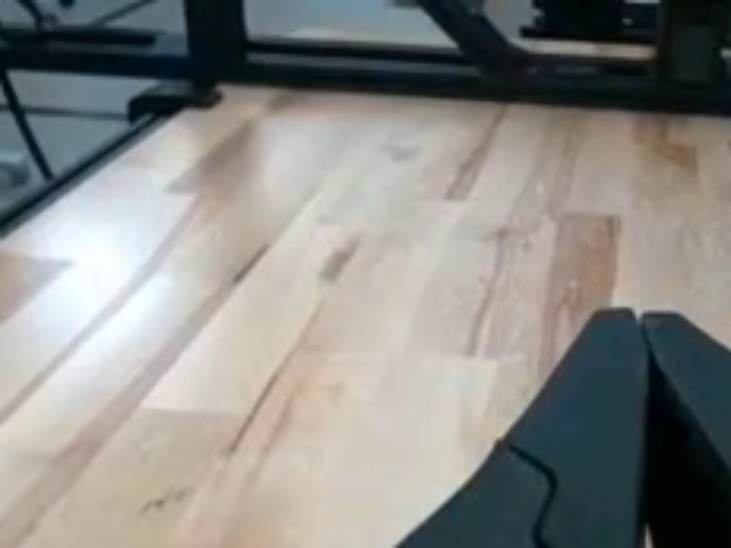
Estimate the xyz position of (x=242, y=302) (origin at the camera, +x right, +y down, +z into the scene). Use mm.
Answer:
(-52, 12, 473)

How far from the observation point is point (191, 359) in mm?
434

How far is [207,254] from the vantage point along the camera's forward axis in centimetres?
51.4

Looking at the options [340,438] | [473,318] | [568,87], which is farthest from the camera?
[568,87]

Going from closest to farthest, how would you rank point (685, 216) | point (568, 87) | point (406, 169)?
point (685, 216) → point (406, 169) → point (568, 87)

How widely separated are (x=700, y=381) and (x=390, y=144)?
1.841 ft

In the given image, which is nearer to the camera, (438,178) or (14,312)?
(14,312)

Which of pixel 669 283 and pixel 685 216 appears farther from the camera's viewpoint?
pixel 685 216

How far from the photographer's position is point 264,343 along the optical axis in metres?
0.44

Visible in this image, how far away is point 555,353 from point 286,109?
333mm

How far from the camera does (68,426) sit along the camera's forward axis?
1.314 ft

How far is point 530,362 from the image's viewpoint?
41.9 centimetres

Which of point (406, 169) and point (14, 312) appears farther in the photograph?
point (406, 169)

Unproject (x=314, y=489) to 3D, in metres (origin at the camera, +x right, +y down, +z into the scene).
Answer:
(-0.015, 0.072, 0.361)

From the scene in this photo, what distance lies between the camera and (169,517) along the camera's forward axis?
1.161 feet

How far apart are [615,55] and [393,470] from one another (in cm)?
47.1

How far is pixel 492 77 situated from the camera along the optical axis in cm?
71.8

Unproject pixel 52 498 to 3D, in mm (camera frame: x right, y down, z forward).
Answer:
(-100, 73, 366)

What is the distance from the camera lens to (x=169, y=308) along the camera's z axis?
0.47 metres

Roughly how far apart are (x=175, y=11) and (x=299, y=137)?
23.2 cm

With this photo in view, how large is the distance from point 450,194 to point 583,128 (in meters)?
0.14

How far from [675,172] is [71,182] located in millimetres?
341

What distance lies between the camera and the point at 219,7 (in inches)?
28.88
